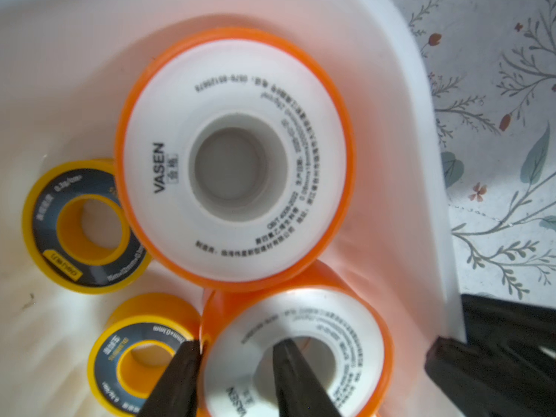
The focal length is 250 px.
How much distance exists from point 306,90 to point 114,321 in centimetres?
11.9

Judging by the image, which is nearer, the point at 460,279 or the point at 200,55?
the point at 200,55

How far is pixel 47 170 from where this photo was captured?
0.314 feet

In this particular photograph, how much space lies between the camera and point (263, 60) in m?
0.07

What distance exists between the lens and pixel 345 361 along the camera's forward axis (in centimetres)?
8.2

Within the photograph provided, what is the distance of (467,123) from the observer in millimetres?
141

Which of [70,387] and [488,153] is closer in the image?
[70,387]

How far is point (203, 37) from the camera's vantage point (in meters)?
0.07

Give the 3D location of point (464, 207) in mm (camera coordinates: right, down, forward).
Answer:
(97, -1, 149)

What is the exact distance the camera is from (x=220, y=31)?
6.6 centimetres

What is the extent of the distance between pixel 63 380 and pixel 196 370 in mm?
79

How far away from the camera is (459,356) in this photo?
0.257 ft

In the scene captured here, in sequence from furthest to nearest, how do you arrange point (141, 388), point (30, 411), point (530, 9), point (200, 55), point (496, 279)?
1. point (496, 279)
2. point (530, 9)
3. point (141, 388)
4. point (30, 411)
5. point (200, 55)

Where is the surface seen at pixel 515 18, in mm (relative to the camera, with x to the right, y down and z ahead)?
(111, -84, 137)

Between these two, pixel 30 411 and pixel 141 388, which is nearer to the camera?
pixel 30 411

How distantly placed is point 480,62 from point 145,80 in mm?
155

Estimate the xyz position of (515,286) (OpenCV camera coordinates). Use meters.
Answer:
(0.135, 0.042, 0.165)

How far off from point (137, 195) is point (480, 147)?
0.540 feet

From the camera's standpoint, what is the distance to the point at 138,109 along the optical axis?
0.212 ft

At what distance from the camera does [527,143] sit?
0.15m

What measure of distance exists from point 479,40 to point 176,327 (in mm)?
192

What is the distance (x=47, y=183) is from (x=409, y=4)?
17.3 centimetres

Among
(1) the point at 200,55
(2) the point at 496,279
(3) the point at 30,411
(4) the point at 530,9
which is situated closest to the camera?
(1) the point at 200,55
